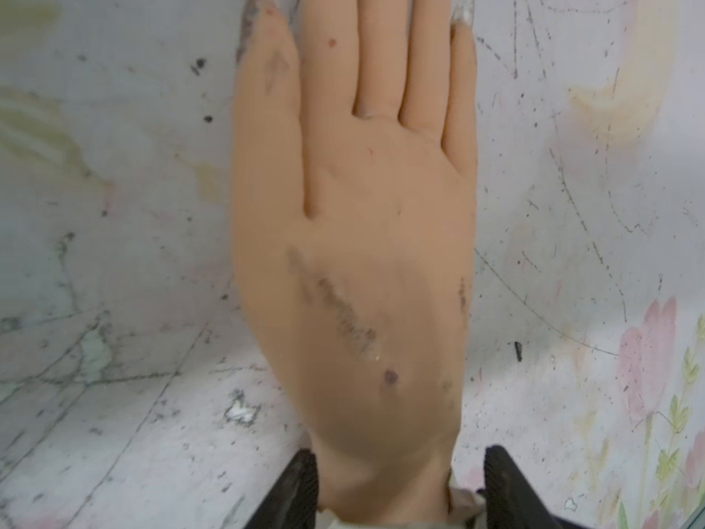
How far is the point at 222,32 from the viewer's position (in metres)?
0.11

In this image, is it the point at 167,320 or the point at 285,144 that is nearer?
the point at 285,144

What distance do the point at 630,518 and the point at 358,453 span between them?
1.164 feet

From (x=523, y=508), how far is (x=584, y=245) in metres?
0.19

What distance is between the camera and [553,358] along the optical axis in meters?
0.21

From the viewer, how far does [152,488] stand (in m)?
0.12

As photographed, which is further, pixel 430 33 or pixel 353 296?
pixel 430 33

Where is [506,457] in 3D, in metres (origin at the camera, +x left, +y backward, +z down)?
(-0.037, -0.085, 0.043)

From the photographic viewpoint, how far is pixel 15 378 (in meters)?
0.10

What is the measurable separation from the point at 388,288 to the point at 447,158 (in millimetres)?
51

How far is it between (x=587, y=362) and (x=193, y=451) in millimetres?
236

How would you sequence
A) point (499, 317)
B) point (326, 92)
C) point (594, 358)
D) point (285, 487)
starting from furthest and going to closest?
point (594, 358)
point (499, 317)
point (326, 92)
point (285, 487)

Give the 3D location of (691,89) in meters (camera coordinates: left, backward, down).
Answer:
(-0.268, -0.259, -0.130)

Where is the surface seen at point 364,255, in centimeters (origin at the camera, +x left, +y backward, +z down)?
(-0.4, -10.2, -0.2)

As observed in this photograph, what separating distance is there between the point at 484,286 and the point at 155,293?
13.8cm

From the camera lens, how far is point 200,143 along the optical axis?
115mm

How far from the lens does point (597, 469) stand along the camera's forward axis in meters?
0.26

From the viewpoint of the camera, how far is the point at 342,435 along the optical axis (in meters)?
0.10

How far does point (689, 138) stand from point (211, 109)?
354 mm

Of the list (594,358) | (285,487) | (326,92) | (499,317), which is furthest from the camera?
(594,358)

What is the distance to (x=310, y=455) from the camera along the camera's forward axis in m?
0.10

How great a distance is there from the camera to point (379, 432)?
0.343 feet

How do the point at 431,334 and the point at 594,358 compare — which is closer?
the point at 431,334
